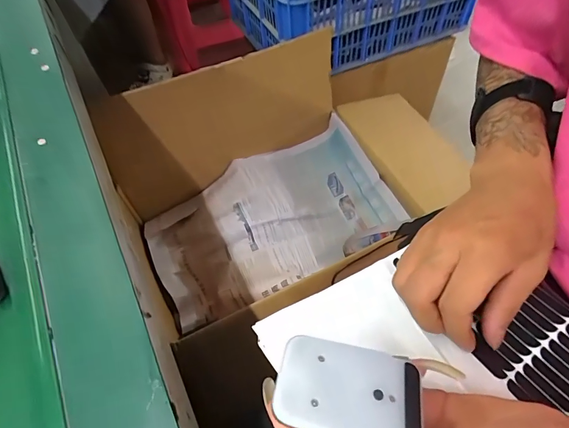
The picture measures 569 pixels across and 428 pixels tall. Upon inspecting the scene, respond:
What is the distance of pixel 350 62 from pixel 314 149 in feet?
0.804

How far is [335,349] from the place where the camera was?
0.574 feet

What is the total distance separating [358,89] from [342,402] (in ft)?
3.071

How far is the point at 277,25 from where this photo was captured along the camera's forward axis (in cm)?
83.5

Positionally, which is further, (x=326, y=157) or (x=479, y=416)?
(x=326, y=157)

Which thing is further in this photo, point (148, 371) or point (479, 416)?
point (148, 371)

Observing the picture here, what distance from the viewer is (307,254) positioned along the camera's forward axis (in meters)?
0.716

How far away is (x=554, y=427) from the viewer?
0.146 metres

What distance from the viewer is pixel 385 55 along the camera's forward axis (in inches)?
37.22

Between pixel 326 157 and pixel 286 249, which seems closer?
pixel 286 249

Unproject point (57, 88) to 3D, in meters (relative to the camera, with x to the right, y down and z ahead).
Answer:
(-0.232, -0.127, 0.412)

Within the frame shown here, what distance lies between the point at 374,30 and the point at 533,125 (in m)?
0.704

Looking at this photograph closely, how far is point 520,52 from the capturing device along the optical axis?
1.044 ft

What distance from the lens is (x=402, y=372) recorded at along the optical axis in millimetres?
170

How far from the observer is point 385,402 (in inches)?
6.28

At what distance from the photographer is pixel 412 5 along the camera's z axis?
872mm

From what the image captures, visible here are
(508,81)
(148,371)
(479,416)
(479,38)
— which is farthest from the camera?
(479,38)

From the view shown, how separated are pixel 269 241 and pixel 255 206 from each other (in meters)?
0.082

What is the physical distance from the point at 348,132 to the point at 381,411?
2.418 ft

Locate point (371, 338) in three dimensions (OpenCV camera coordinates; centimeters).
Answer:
(6.1, 8.8, 24.6)

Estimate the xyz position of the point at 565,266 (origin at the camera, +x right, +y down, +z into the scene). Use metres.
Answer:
(0.224, 0.042, 0.270)

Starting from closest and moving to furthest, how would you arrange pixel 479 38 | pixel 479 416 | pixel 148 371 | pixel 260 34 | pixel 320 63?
pixel 479 416
pixel 148 371
pixel 479 38
pixel 320 63
pixel 260 34

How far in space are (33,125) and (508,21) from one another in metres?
0.429
